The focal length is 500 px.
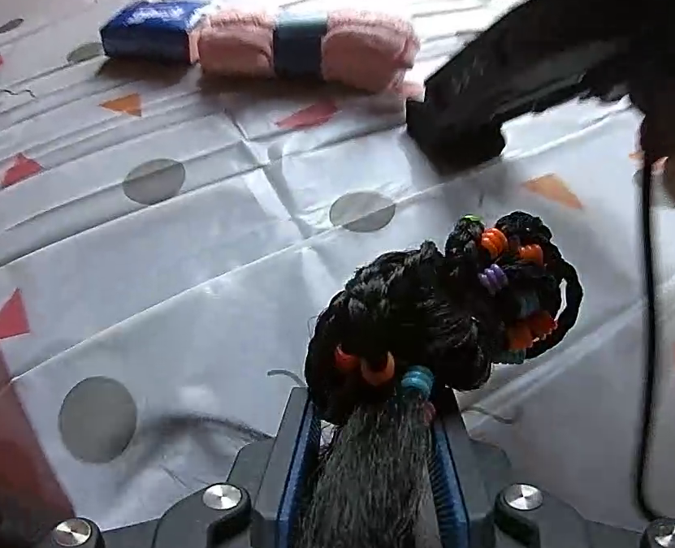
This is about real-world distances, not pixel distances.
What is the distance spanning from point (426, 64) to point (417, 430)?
254 mm

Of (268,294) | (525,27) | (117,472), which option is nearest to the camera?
(525,27)

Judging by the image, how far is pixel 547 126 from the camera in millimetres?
259

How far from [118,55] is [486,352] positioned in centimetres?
30.0

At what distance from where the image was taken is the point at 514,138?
250 millimetres

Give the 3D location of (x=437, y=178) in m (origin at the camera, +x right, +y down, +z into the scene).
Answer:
(0.046, -0.045, 0.227)

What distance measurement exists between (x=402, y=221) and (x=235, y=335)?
8.5cm

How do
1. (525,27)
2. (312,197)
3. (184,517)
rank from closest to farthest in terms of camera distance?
(184,517) → (525,27) → (312,197)

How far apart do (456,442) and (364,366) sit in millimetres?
28

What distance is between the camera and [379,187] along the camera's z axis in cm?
22.2

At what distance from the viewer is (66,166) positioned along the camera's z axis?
8.94 inches

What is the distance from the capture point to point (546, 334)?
12.7 centimetres

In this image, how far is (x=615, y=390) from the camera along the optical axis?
16.1 centimetres

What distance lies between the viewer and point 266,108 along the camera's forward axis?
257 millimetres

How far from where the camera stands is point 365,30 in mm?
248

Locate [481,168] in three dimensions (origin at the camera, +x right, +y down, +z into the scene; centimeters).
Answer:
(7.0, -5.2, 23.3)

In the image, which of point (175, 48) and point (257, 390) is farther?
point (175, 48)

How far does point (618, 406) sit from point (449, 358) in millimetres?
90

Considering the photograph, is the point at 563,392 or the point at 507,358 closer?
the point at 507,358

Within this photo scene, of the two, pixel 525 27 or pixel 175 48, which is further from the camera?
pixel 175 48

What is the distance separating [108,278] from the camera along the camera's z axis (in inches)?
7.34

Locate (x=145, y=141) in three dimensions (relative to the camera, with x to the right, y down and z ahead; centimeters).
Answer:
(-10.0, -6.8, 23.9)
